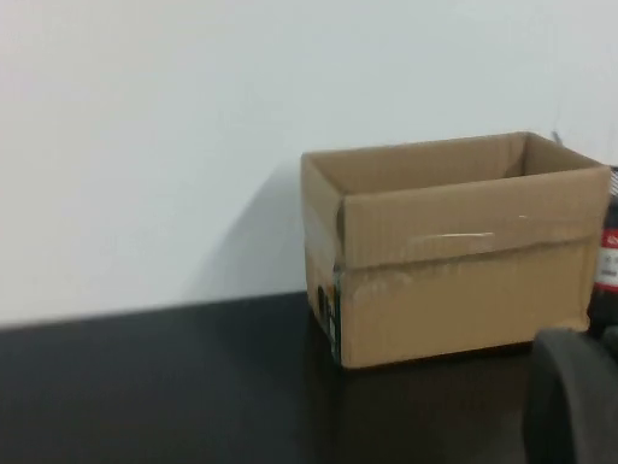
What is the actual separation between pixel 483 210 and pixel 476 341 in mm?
107

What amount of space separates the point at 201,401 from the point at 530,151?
32.8 centimetres

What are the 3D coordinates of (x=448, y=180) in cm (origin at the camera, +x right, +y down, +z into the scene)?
(11.4, -4.2, 59.6)

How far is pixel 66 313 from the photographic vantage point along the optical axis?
1.976 ft

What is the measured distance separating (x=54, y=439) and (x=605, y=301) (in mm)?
418

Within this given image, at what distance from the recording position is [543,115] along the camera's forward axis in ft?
2.054

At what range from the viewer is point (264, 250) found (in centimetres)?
61.9

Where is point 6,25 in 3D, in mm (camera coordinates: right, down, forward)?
(-209, -142, 509)

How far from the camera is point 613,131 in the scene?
2.124ft

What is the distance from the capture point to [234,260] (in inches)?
24.30

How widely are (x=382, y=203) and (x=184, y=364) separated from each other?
191mm

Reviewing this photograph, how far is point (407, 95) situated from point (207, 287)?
23.1 centimetres

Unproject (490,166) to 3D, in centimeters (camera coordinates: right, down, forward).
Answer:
(15.0, -5.4, 60.3)

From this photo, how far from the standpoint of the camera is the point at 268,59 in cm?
55.6

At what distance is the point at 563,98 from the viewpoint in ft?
2.047

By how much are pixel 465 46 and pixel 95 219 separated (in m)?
0.324

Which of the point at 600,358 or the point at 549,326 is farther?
the point at 549,326

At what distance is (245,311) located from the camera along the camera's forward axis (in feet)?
1.986

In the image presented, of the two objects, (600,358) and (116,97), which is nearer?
(600,358)

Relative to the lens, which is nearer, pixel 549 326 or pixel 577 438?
pixel 577 438

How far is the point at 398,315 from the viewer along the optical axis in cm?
50.8
